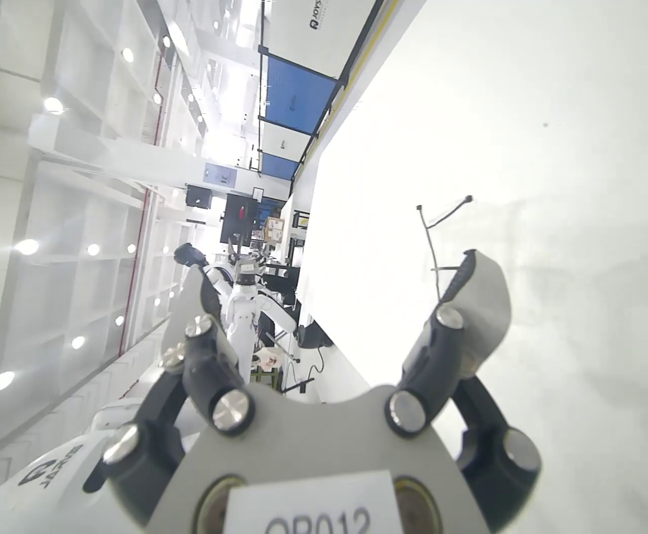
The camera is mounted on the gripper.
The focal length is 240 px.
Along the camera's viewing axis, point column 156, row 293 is 745 cm out.
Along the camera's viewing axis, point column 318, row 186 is 86 cm out.
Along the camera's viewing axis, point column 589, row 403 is 12 cm out.
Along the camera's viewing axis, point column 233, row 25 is 631 cm out.
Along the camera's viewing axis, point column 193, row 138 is 665 cm out.
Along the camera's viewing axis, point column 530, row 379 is 15 cm out.
